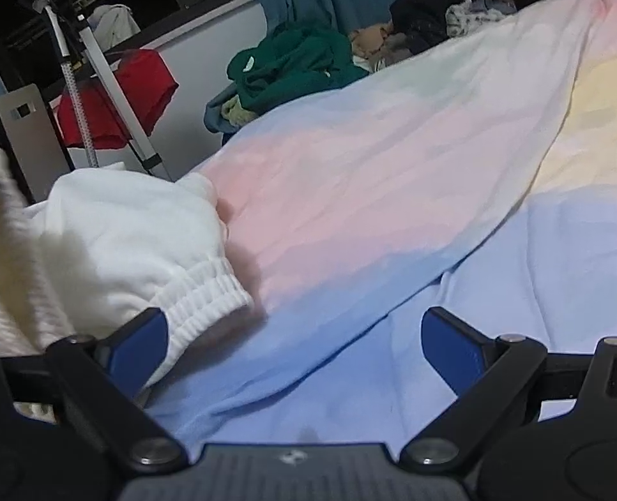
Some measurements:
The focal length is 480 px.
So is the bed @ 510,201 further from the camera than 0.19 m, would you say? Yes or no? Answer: Yes
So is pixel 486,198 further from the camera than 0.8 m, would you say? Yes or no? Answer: No
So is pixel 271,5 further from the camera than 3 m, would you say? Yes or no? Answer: No
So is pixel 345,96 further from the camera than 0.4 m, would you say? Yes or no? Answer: Yes
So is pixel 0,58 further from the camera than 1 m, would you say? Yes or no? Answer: Yes
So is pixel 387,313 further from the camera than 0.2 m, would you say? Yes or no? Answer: Yes
